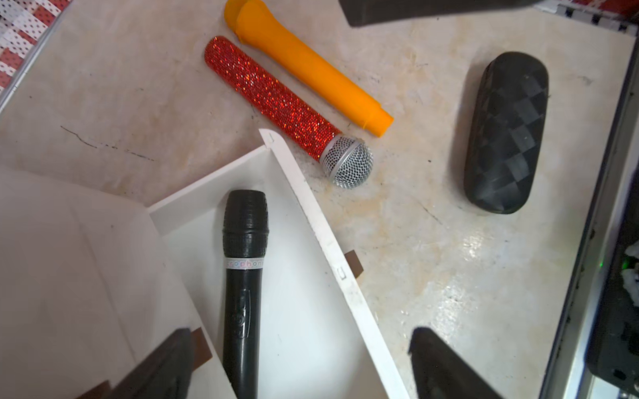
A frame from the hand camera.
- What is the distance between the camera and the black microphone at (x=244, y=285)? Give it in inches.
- 9.5 in.
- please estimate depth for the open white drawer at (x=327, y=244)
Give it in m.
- 0.215 m.
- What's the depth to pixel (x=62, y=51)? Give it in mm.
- 348 mm.
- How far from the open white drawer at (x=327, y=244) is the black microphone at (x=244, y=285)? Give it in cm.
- 8.7 cm.
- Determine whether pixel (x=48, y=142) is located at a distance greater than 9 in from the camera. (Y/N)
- Y.
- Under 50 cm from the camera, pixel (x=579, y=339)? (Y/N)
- Y.
